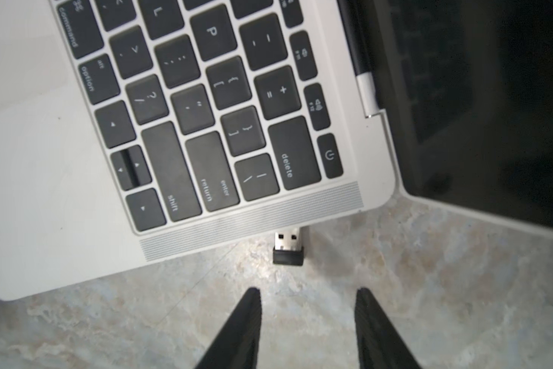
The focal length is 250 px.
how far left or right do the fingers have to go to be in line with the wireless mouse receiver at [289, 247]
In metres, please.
For the wireless mouse receiver at [289, 247]: 0.011 metres left.
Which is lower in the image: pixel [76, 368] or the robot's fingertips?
Pixel [76, 368] is lower in the image.
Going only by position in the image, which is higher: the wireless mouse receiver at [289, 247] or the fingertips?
The wireless mouse receiver at [289, 247] is higher in the image.
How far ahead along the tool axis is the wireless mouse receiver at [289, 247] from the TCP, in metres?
That'd be 0.027 metres.
